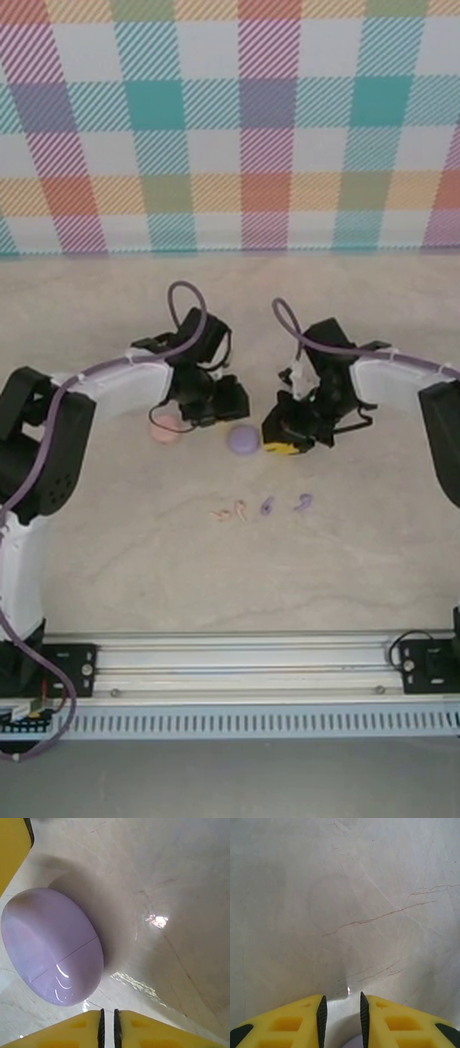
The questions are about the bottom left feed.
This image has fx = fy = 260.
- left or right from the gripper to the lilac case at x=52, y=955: left
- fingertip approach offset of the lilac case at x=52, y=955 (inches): 0.2
